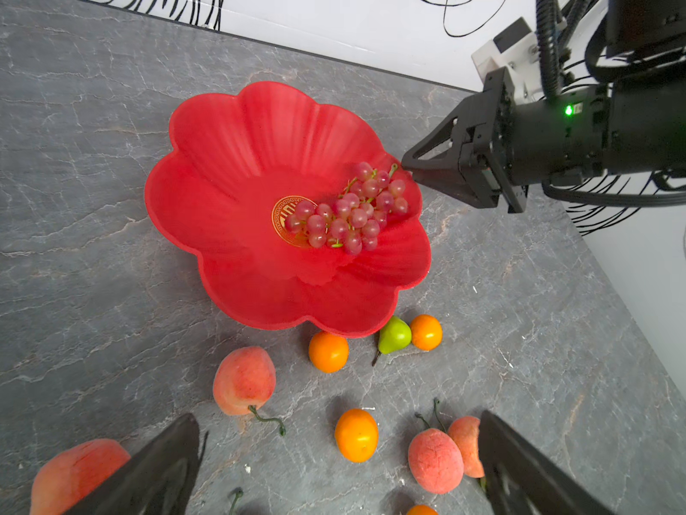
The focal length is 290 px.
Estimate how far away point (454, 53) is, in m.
0.565
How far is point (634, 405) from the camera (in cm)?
39.2
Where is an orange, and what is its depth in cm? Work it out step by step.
Position in the image: (356, 434)
Edge pixels: (335, 435), (378, 435)
Span in the image = 378 - 335 = 43 px
Physical span: about 3.3 cm
Depth = focal length * physical span / span in the image = 290 * 3.3 / 43 = 22.3 cm
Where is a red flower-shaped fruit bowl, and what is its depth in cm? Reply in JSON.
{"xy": [243, 156], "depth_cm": 29.1}
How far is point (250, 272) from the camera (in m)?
0.249
